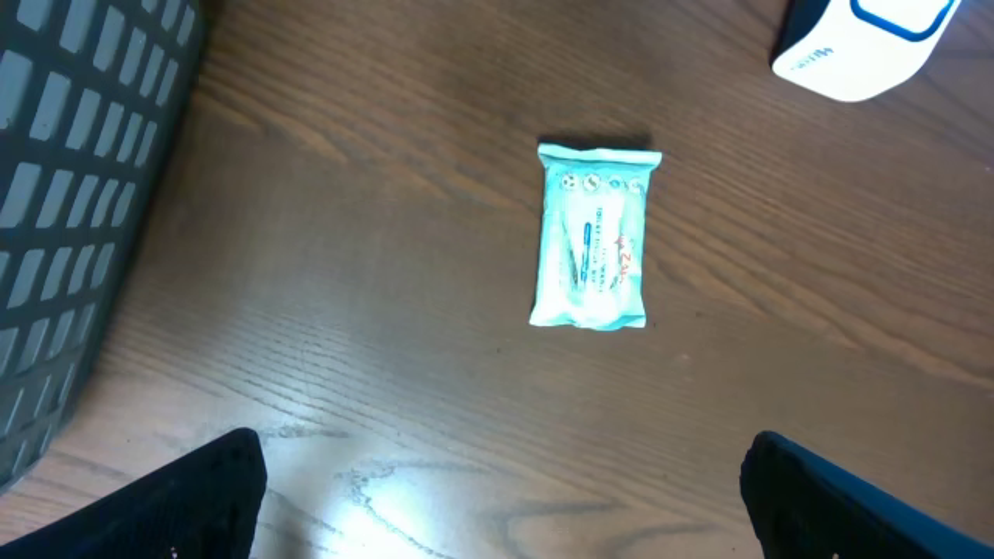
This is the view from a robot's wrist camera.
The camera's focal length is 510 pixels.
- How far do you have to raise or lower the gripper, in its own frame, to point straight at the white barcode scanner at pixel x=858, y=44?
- You'd move 0.067 m up.
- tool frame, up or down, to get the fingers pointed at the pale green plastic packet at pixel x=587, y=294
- Move down.
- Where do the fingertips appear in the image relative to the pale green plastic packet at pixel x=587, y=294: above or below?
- The fingertips appear below the pale green plastic packet at pixel x=587, y=294 in the image.
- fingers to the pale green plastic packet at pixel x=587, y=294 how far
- Something like 0.273 m.
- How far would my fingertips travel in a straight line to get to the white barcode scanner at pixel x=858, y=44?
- I estimate 0.411 m.
